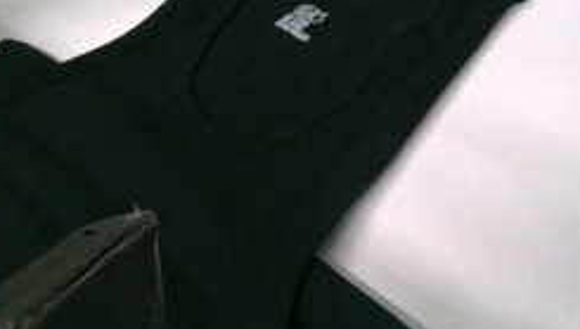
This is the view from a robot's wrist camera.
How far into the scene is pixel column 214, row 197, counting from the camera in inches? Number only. 9.9
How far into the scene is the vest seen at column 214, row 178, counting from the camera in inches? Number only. 10.1
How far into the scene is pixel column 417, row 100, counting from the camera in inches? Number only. 9.5
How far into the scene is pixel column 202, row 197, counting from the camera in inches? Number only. 10.0
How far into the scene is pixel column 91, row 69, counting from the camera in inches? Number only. 13.6
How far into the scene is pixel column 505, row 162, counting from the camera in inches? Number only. 8.3
